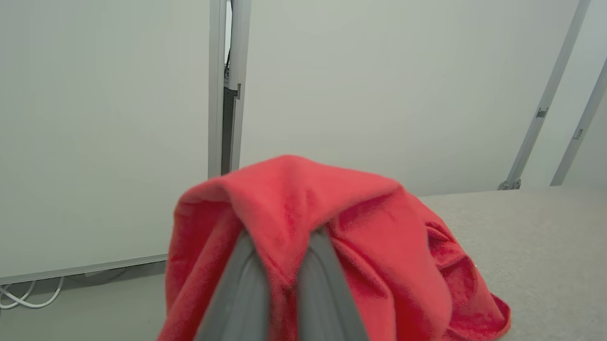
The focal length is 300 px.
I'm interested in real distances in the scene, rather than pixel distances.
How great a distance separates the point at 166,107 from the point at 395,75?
0.56 m

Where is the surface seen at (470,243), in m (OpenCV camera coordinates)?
(0.220, 0.096, 0.406)

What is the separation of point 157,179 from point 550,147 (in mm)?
1391

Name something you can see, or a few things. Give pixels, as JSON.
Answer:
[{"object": "cloth", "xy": [361, 241]}]

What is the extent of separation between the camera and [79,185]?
22.41 inches

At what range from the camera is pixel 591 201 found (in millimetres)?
608

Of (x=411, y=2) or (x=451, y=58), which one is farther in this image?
(x=451, y=58)

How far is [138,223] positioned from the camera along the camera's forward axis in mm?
654

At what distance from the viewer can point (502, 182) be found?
1215 mm

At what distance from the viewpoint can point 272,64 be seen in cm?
63.8

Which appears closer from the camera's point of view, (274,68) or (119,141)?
(119,141)

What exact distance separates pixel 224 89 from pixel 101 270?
506mm

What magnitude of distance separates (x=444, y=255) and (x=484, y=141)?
3.126ft

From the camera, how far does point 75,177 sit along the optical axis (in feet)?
1.84

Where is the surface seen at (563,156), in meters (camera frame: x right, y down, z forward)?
(0.988, -0.054, 1.165)

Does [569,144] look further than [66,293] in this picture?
Yes

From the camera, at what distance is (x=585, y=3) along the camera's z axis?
970mm

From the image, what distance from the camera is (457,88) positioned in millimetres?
897
